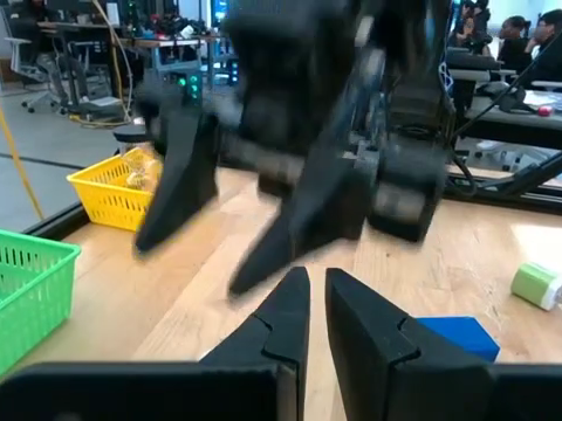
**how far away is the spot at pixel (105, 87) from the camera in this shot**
4.109 m.

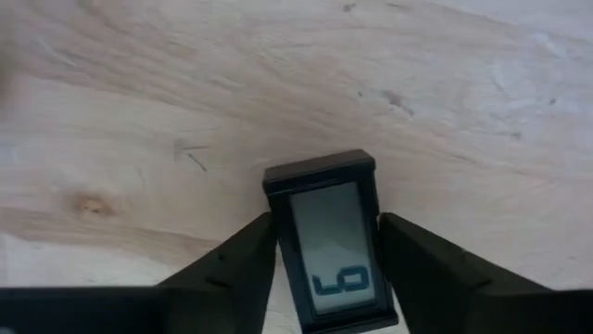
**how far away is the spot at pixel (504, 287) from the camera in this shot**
0.058 m.

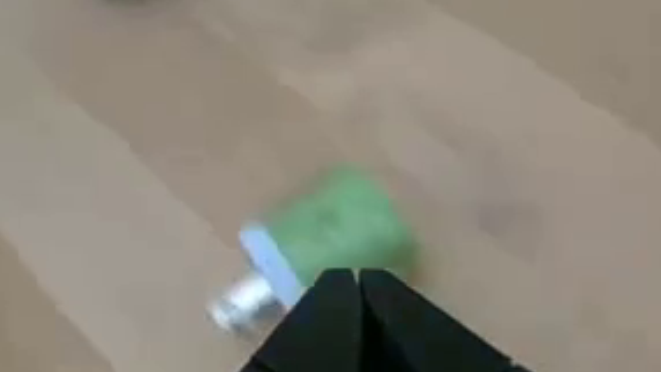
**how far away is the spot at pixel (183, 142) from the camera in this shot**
0.227 m.

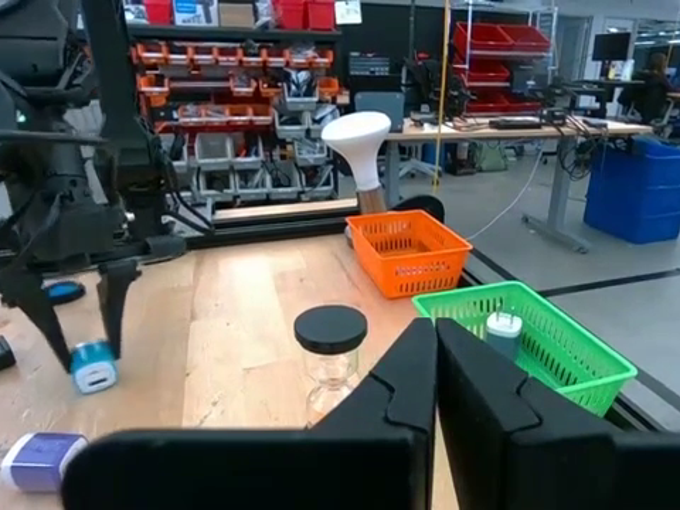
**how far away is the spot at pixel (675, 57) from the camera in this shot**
4.435 m.

